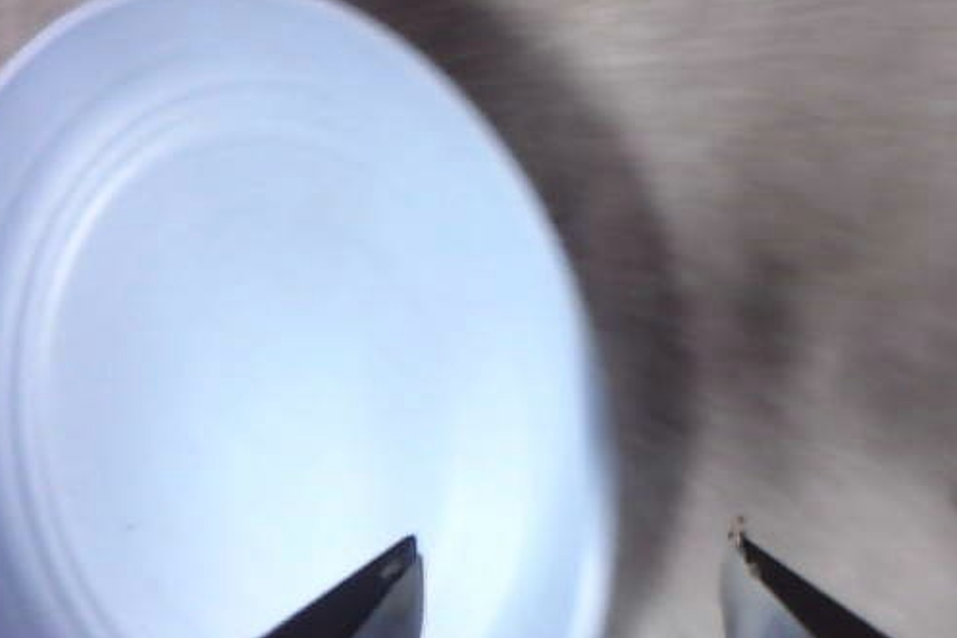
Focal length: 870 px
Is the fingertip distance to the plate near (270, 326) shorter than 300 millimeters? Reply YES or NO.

YES

